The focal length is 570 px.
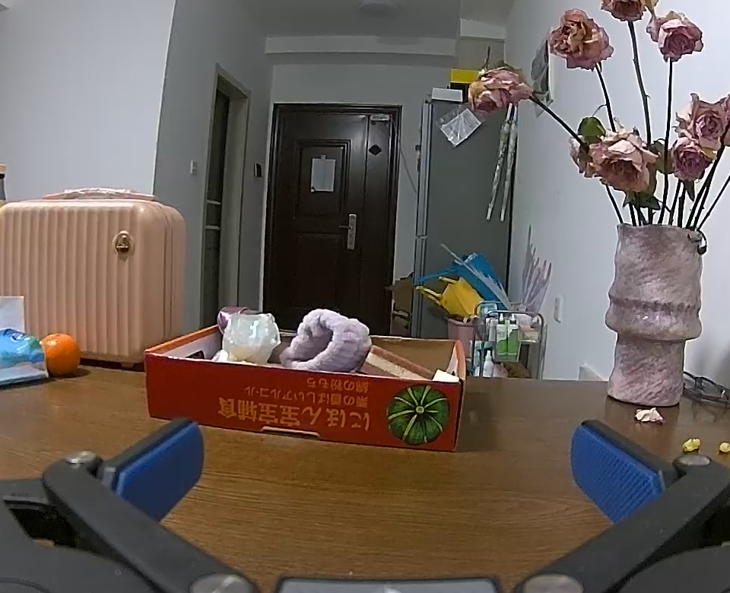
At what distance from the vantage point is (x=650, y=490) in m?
0.093

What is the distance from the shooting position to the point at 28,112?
9.375ft

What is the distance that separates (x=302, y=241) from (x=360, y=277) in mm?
605

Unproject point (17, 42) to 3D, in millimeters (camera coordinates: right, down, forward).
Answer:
(-2221, -1590, 2832)

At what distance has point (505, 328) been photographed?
2.093 meters

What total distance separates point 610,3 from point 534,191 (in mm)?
2028

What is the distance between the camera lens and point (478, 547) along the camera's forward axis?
0.340m

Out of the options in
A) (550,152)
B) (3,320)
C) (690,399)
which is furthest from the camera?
(550,152)

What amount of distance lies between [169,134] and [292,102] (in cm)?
211.4

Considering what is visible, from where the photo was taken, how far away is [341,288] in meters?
5.026

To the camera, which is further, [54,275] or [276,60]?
[276,60]

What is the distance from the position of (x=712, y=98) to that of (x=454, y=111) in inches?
94.51

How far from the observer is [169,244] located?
0.778m

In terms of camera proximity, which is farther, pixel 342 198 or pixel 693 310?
pixel 342 198

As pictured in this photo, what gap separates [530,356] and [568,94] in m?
1.043

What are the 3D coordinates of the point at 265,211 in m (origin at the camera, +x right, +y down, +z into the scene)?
(-0.901, -0.758, 5.005)

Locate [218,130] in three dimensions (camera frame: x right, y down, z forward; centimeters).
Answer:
(-111.9, -125.5, 407.9)

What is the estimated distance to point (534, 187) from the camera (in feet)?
8.423

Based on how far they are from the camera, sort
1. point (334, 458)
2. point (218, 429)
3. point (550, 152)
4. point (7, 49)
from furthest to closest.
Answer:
point (7, 49)
point (550, 152)
point (218, 429)
point (334, 458)

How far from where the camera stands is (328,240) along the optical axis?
4990 millimetres

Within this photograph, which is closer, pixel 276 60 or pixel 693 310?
pixel 693 310

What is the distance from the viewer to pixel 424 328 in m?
3.257

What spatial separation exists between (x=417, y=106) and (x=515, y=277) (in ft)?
7.995
